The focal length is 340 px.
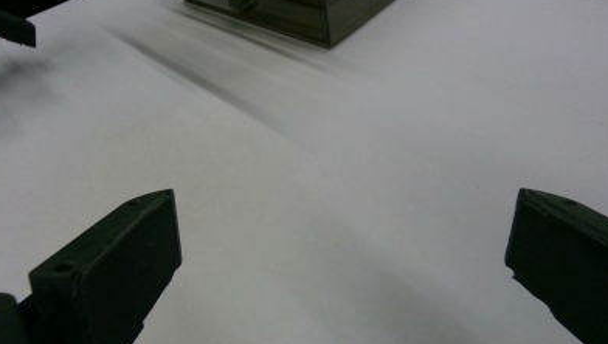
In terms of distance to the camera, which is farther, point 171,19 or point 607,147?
point 171,19

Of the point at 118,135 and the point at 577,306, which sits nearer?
the point at 577,306

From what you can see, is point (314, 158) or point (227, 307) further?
point (314, 158)

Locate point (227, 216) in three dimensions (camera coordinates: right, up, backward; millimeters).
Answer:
(-44, -25, -193)

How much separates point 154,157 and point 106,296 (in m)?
0.19

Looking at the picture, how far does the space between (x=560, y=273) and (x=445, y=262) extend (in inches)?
3.36

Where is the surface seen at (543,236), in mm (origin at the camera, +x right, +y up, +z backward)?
(55, -15, -76)

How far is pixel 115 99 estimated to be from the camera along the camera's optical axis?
0.968 ft

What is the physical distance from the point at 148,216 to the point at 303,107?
181 millimetres

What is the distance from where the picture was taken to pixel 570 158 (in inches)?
7.04

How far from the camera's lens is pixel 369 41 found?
0.29m

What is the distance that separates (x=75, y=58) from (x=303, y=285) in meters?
0.36

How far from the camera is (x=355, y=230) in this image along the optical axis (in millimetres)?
173

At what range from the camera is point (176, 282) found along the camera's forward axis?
17.1 centimetres

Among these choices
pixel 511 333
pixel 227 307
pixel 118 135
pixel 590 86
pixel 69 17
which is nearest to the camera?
pixel 511 333

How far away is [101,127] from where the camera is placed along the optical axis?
271 millimetres

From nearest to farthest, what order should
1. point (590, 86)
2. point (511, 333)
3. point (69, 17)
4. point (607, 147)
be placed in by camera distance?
point (511, 333) → point (607, 147) → point (590, 86) → point (69, 17)

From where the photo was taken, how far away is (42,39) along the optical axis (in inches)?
16.11

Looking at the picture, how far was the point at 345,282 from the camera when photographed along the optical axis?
0.513 feet

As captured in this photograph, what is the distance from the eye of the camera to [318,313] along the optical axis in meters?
0.15

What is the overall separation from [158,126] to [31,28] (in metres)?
0.20

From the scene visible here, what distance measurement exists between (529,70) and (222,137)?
21.9 cm

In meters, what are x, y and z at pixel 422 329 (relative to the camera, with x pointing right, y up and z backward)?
(0.049, -0.066, -0.138)
